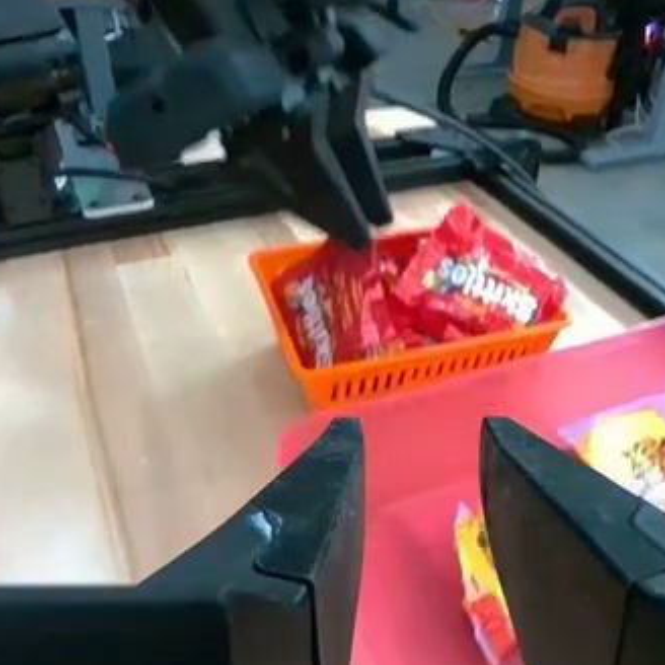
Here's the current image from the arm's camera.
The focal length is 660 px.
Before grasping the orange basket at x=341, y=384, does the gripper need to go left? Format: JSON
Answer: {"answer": true}
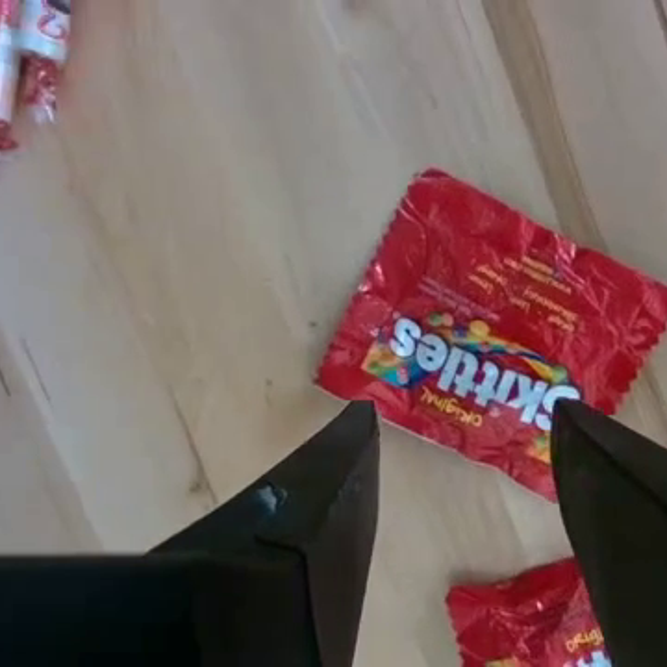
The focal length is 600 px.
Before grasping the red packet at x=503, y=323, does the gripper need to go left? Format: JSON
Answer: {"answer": false}
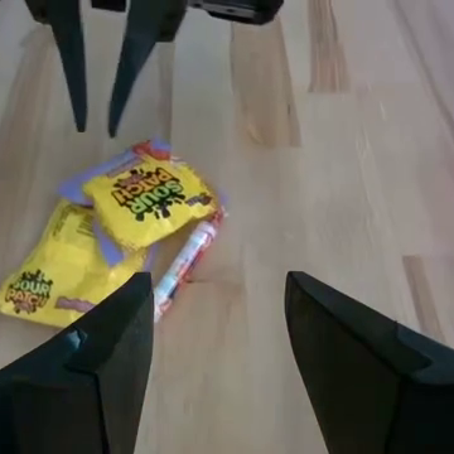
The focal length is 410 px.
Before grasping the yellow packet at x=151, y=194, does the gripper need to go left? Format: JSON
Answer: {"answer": true}
